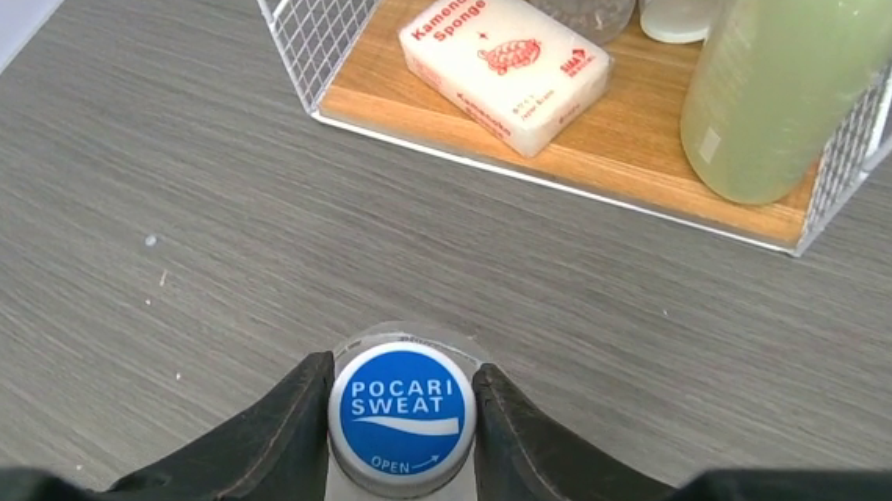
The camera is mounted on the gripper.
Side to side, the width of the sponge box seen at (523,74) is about 2.8 inches.
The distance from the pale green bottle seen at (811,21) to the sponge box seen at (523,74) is 5.8 inches.
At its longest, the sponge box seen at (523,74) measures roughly 4.4 inches.
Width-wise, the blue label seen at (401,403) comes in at 1.0 inches.
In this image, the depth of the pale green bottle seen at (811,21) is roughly 8.7 inches.
